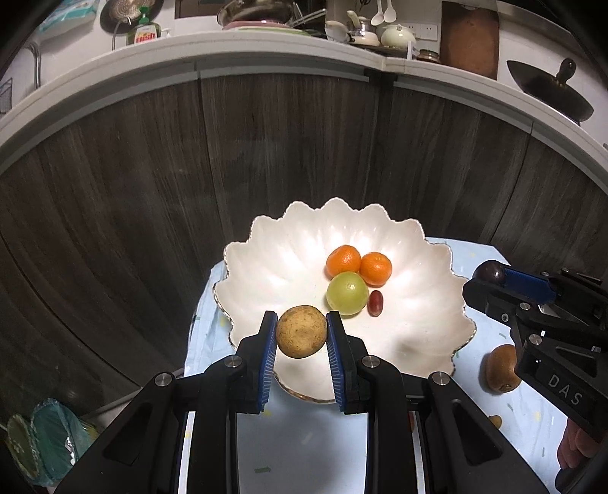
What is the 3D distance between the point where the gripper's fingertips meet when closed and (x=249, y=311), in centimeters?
12.3

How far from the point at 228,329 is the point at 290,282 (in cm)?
10.0

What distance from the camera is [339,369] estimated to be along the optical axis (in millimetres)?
75

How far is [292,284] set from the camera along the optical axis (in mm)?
297

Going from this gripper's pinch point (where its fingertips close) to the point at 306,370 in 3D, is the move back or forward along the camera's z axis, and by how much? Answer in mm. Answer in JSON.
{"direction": "forward", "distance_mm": 76}

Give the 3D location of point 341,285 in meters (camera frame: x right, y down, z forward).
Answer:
(0.042, 0.029, 0.244)

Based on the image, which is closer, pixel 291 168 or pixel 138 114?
pixel 138 114

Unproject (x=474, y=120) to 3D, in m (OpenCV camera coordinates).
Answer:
(0.356, -0.284, 0.318)

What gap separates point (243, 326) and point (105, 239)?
0.919ft

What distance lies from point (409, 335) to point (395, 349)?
0.089 feet

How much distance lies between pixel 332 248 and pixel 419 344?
180 mm

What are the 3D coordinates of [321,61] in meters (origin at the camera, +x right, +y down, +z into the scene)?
(0.040, -0.380, 0.330)

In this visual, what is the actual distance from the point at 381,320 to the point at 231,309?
6.76 inches

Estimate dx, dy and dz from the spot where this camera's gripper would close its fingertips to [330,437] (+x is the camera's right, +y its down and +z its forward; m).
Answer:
(0.027, 0.131, 0.038)

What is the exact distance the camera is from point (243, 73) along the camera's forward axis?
0.886 ft

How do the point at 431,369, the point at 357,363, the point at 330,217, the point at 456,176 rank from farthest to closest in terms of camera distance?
the point at 456,176 → the point at 330,217 → the point at 431,369 → the point at 357,363

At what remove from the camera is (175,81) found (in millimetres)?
218

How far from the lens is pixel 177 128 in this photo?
10.43 inches

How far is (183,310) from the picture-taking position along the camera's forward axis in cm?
46.1

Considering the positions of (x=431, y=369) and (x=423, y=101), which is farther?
(x=423, y=101)

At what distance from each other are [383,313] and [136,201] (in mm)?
383

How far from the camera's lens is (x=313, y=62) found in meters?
0.322

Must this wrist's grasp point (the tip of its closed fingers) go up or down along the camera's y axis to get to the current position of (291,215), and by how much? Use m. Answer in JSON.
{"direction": "up", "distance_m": 0.094}

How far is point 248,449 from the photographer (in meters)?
0.155

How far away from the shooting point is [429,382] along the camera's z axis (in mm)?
61

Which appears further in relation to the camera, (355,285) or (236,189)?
(236,189)

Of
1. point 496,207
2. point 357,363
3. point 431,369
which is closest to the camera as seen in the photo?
point 357,363
